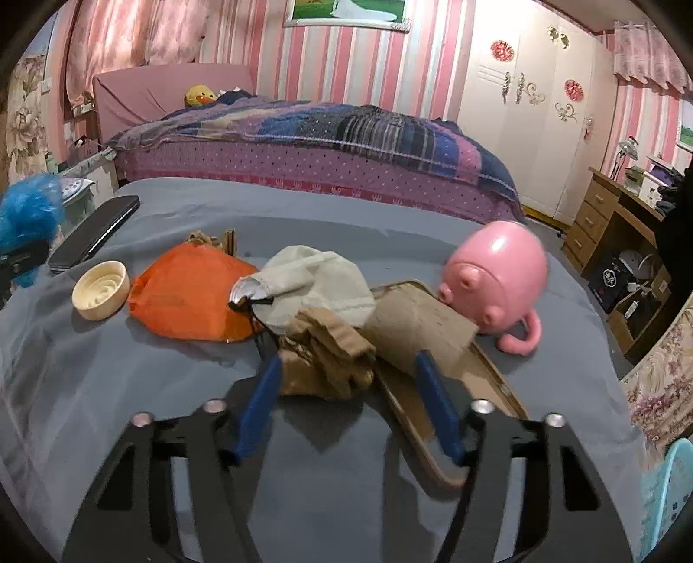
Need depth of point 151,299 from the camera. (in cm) 14.2 centimeters
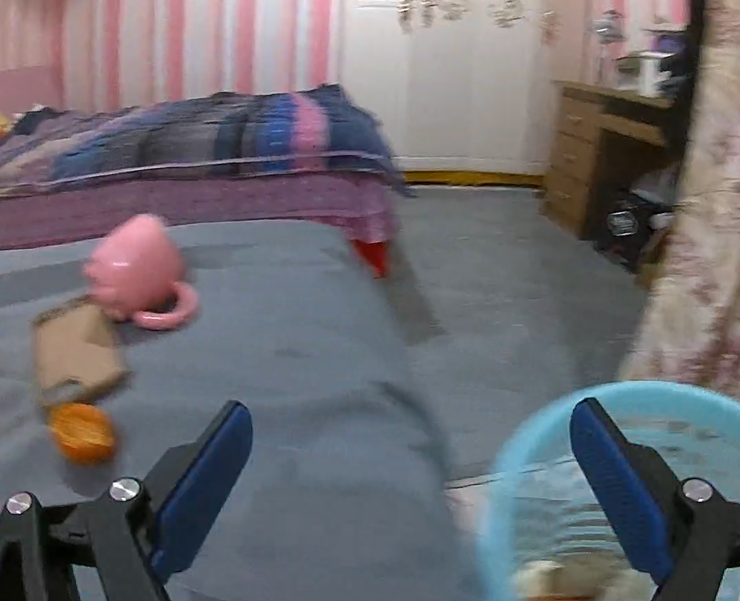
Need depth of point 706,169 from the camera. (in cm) 45.8 centimeters
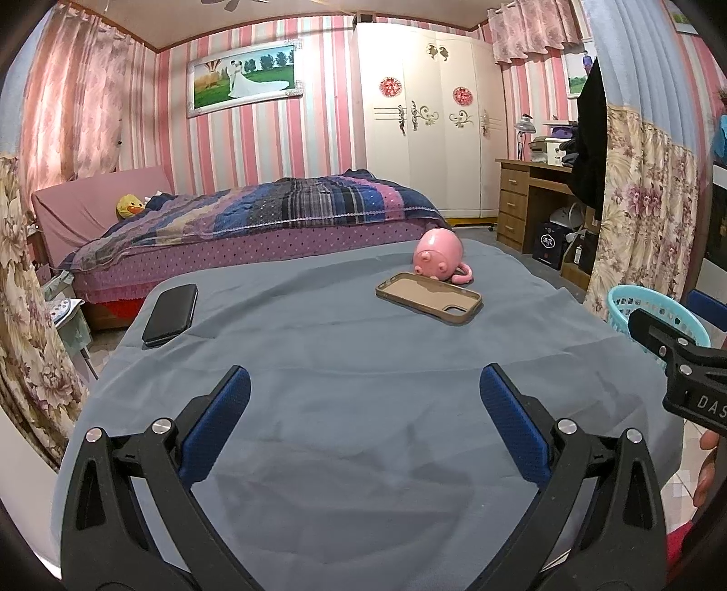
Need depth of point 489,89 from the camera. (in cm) 217.3 centimeters
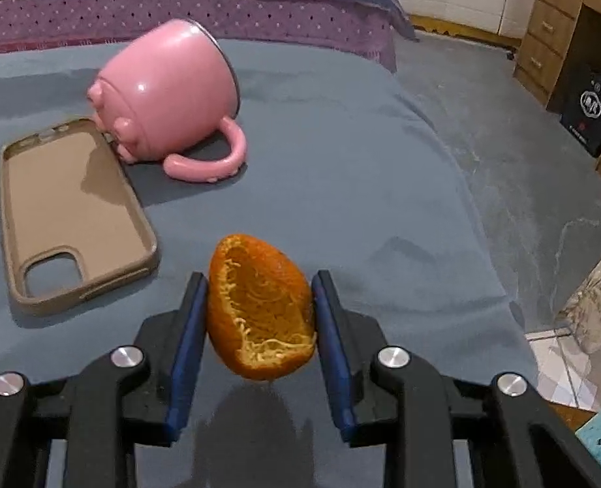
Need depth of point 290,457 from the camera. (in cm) 13.1 centimeters
